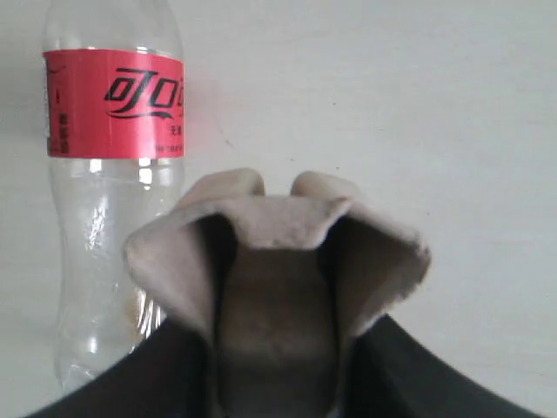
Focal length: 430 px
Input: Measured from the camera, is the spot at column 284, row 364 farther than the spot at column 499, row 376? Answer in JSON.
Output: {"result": false}
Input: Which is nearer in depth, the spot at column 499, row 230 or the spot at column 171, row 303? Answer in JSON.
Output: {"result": "spot at column 171, row 303"}
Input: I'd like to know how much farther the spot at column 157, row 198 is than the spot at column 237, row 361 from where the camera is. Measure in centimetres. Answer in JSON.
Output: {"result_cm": 17.3}
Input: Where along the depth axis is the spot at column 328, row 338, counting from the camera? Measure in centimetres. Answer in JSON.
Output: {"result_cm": 8.4}
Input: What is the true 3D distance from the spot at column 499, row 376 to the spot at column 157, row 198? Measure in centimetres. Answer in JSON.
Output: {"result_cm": 21.4}
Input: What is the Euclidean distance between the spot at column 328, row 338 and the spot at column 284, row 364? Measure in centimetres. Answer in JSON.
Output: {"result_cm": 1.2}
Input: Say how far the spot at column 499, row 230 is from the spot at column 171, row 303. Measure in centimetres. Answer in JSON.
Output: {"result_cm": 19.9}
